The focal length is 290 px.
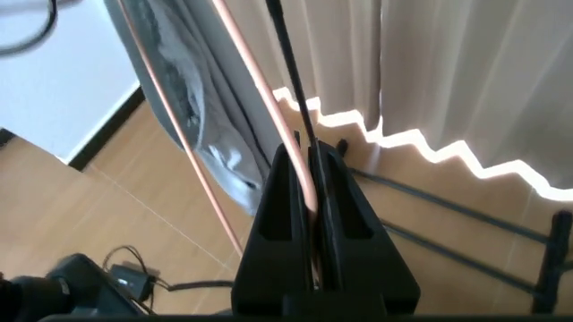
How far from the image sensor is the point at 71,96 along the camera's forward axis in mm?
1466

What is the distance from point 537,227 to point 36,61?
203.1cm

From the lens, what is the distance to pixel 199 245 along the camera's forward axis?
1180 mm

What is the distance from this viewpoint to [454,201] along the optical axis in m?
0.975

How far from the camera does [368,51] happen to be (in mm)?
850

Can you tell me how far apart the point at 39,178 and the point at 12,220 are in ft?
0.783

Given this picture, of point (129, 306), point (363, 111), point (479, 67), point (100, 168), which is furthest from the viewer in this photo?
point (100, 168)

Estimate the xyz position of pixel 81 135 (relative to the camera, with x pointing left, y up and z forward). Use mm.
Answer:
(1095, 143, 1578)

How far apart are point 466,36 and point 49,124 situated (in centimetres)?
176.3

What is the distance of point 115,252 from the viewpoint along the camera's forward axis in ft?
4.168

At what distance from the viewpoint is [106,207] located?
4.543 feet

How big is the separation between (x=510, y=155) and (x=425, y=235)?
39.1cm

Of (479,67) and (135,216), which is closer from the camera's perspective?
(479,67)

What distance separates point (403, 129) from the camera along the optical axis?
1095 mm

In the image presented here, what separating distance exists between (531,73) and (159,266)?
136.9 cm

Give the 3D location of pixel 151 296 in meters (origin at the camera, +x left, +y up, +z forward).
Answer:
(0.517, -0.530, 1.141)

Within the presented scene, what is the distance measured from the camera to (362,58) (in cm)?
88.6

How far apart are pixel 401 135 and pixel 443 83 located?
32.3 cm

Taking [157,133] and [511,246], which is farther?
[157,133]

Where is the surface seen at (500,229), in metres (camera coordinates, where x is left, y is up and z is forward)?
(-0.676, -0.211, 0.898)

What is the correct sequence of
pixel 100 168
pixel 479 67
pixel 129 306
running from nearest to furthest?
pixel 129 306 < pixel 479 67 < pixel 100 168

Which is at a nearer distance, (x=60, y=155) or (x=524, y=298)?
(x=524, y=298)

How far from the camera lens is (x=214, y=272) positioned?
43.87 inches
